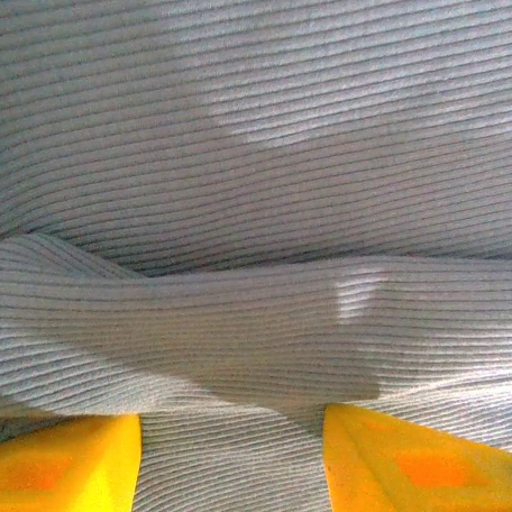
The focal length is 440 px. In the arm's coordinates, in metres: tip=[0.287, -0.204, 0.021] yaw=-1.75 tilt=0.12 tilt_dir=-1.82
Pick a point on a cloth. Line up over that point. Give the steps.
Cloth: at (219, 215)
Going straight down, the gripper lands at: (230, 427)
Gap right in the picture ~ -0.001 m
Gap up in the picture ~ 0.047 m
Picture right, in the arm's axes = (cos(yaw), sin(yaw)) = (cos(-1.75), sin(-1.75)) = (-0.178, -0.984)
Picture up, in the arm's axes = (-sin(yaw), cos(yaw)) = (0.984, -0.178)
Move = gap right * picture right + gap up * picture up = -0.001 * (-0.178, -0.984) + 0.047 * (0.984, -0.178) = (0.046, -0.007) m
Goal = tip + move = (0.287, -0.204) + (0.046, -0.007) = (0.333, -0.211) m
Distance to move = sqrt(0.046**2 + (-0.007)**2) = 0.047 m
Lined up before the move (within 0.02 m)? 0.047 >= 0.02, so no
